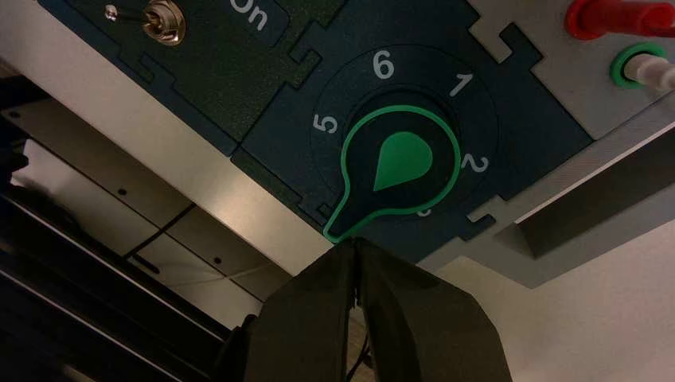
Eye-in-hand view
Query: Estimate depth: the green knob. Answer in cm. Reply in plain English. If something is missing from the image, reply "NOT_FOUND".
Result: Along the camera's viewing axis, the green knob is 11.8 centimetres out.
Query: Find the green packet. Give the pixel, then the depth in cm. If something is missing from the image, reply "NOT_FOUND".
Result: NOT_FOUND
